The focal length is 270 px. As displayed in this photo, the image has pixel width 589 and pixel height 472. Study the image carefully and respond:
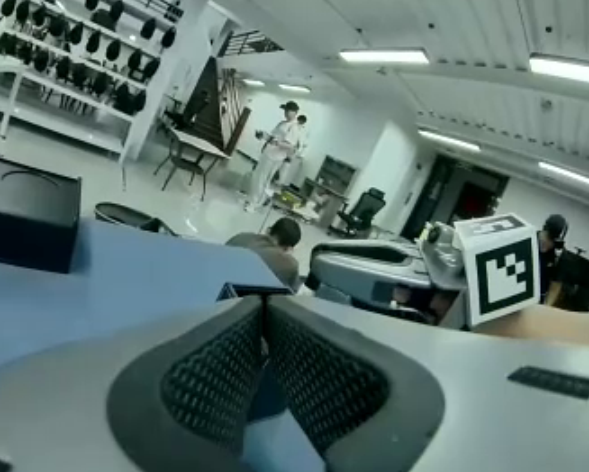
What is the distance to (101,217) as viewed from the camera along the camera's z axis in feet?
5.32

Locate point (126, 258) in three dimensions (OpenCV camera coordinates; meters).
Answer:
(-0.257, 0.046, 0.384)

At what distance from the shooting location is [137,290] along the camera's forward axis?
34.5 centimetres

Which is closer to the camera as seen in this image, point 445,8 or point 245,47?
point 445,8

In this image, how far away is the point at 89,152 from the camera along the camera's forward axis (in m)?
2.49

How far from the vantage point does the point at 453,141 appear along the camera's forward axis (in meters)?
4.25

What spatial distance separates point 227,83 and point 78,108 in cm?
291.6

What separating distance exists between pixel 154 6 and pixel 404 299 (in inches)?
372.54

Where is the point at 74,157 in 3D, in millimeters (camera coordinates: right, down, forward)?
(-2271, -702, 2200)

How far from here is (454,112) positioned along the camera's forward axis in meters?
4.00

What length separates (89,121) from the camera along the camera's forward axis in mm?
2795

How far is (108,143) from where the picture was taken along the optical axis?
8.659 feet

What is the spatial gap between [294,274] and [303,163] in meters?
4.15

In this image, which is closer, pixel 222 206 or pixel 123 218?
pixel 123 218

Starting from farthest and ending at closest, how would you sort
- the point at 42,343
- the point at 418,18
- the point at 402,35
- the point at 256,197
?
1. the point at 256,197
2. the point at 402,35
3. the point at 418,18
4. the point at 42,343

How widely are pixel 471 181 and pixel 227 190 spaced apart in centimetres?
460.8

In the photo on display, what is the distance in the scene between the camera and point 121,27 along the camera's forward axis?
2199 mm

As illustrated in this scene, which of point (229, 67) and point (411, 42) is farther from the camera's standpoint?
point (229, 67)

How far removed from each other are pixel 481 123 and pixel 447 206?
174.7cm

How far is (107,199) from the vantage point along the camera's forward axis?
1974 millimetres

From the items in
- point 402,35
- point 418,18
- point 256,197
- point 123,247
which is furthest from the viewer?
point 256,197

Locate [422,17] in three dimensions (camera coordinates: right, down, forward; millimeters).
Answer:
(1369, -2071, 2047)

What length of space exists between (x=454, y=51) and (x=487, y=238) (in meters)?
3.36
